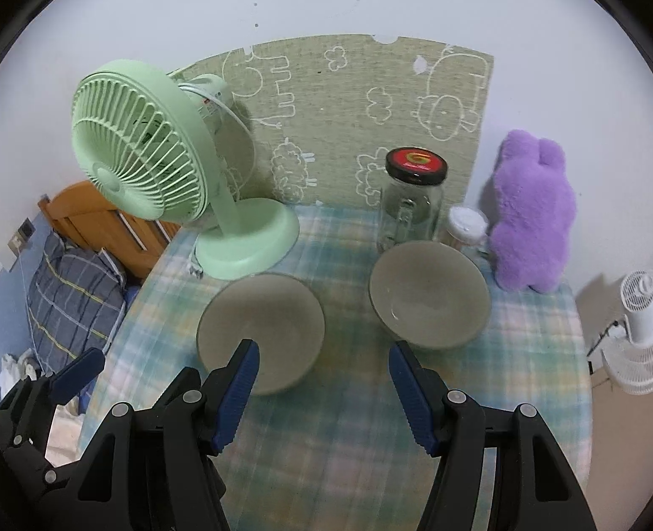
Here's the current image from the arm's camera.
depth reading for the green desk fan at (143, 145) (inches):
5.9
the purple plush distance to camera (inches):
9.7
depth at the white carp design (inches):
Not visible
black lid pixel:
(416, 166)
